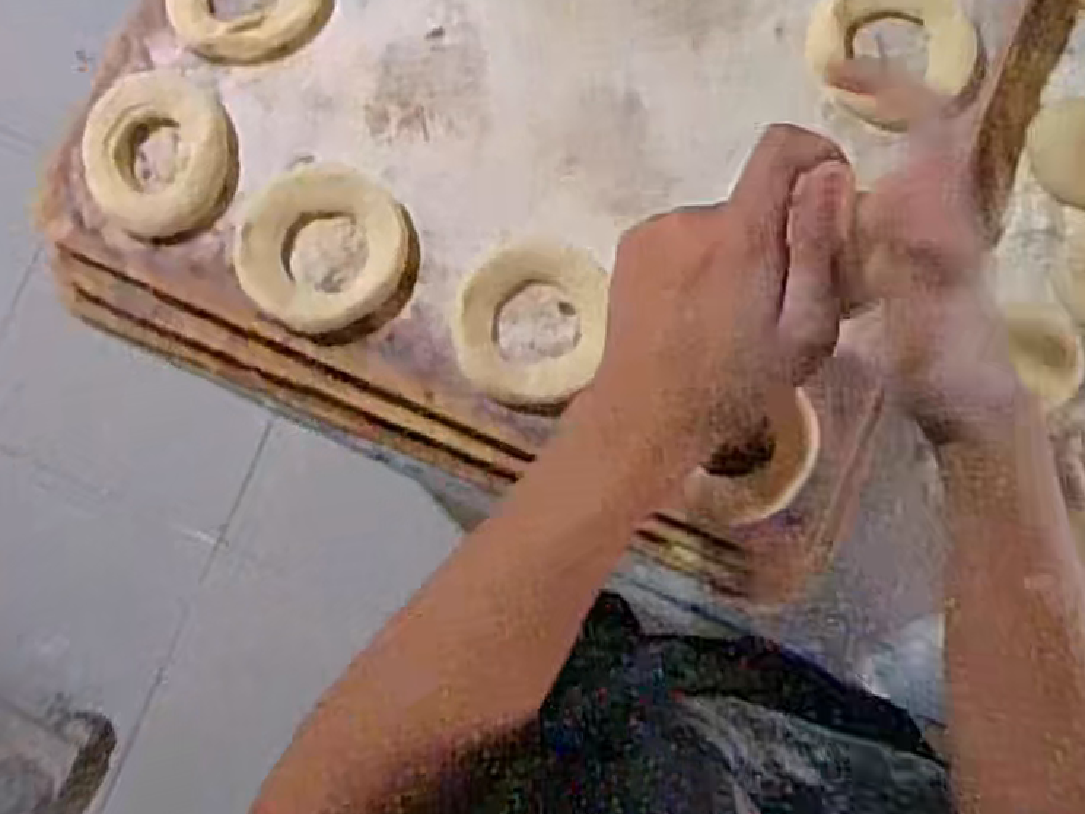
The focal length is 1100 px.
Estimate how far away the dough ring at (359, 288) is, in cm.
53.6
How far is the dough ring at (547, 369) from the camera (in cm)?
53.7
